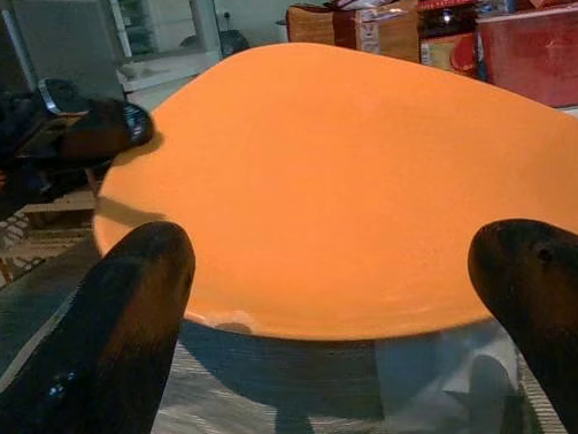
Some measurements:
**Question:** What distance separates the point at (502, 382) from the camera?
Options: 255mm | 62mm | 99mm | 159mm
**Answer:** 159mm

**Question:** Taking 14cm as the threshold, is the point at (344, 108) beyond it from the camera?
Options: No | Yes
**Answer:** Yes

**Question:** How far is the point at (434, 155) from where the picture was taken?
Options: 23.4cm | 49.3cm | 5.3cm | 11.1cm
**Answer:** 23.4cm

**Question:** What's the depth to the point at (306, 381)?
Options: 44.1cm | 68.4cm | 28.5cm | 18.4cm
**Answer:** 18.4cm

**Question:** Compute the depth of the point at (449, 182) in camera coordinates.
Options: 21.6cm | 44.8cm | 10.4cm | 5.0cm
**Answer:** 21.6cm

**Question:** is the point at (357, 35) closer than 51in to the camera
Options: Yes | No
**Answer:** Yes

